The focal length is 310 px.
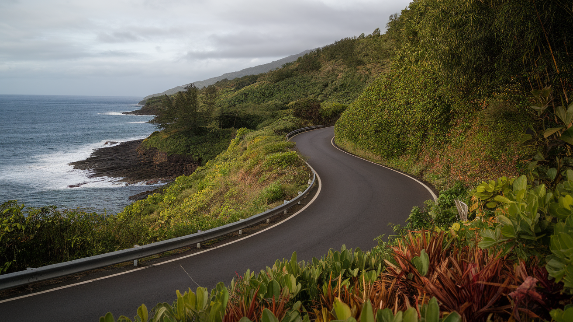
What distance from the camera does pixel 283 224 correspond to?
10359mm

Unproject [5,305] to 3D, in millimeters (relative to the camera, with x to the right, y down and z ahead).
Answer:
(-4770, 2443, 5188)

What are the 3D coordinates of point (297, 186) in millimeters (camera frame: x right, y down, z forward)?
(524, 1229, 14961)

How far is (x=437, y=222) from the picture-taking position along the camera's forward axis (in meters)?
7.77

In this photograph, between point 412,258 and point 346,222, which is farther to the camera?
point 346,222

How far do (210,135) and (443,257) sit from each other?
147 feet

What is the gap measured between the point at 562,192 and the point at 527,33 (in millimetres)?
6422

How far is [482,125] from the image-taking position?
13.7 metres

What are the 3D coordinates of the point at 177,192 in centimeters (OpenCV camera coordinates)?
(-854, 244, 2384)

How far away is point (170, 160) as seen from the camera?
42562 millimetres

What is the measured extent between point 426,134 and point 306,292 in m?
16.5

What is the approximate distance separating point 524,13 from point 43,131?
9042 centimetres

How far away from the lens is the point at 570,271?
1.88 m

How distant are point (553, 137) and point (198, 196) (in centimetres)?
1723

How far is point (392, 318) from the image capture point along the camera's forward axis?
1916 millimetres

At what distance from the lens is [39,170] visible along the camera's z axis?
3728 centimetres

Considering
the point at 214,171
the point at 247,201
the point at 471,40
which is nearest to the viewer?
the point at 471,40

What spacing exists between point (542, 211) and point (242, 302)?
2.79 metres

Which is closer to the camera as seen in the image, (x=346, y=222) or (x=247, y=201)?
(x=346, y=222)

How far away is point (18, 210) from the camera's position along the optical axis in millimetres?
6566

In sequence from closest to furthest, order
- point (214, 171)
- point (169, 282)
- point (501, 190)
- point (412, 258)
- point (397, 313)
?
point (397, 313) → point (412, 258) → point (501, 190) → point (169, 282) → point (214, 171)

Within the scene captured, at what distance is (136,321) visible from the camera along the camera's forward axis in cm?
265

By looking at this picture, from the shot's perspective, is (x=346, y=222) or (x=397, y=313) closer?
(x=397, y=313)
